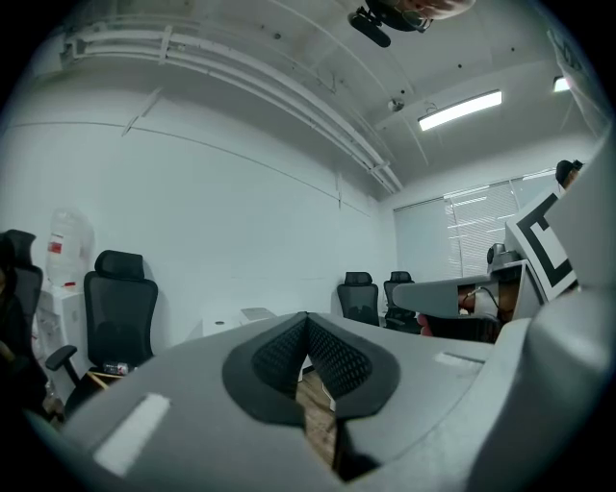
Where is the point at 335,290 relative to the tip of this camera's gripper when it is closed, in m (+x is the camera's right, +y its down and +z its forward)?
(0.333, 0.538, 1.652)

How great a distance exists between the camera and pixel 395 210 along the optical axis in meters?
2.761

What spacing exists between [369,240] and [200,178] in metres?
2.513

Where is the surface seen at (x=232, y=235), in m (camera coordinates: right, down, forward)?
(-0.601, -0.064, 1.073)

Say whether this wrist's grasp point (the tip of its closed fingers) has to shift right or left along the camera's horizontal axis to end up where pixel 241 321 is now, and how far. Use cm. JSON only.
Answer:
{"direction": "left", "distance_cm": 46.4}

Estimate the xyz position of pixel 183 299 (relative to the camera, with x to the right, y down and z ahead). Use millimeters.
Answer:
(-857, 382, 779)

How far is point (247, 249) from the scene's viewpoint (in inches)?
44.98

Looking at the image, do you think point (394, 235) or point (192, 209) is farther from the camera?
point (394, 235)

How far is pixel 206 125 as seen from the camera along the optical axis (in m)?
0.952

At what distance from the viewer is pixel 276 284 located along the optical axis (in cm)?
127.1

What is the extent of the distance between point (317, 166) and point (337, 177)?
0.428 metres

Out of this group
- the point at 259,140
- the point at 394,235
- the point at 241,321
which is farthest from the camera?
the point at 394,235

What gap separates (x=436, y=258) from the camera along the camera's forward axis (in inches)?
81.04

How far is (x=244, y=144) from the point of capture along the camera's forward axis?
1201 millimetres

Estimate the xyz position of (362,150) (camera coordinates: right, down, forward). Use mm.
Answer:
(779, -1354, 1810)

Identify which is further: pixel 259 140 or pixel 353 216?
pixel 353 216

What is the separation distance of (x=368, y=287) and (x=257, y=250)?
138.6 centimetres

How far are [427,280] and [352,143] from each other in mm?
2550

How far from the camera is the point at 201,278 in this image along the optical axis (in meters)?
0.886

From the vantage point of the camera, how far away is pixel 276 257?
130.5 cm

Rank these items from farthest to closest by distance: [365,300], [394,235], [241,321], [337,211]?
1. [394,235]
2. [337,211]
3. [365,300]
4. [241,321]

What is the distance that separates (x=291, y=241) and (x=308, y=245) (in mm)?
226

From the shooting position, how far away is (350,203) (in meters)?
2.246

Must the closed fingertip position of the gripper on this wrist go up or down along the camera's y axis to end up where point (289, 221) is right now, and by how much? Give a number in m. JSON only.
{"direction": "up", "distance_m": 0.281}

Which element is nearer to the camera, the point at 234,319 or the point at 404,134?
the point at 234,319

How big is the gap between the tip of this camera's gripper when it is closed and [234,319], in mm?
1116

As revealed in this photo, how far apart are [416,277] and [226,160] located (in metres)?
3.242
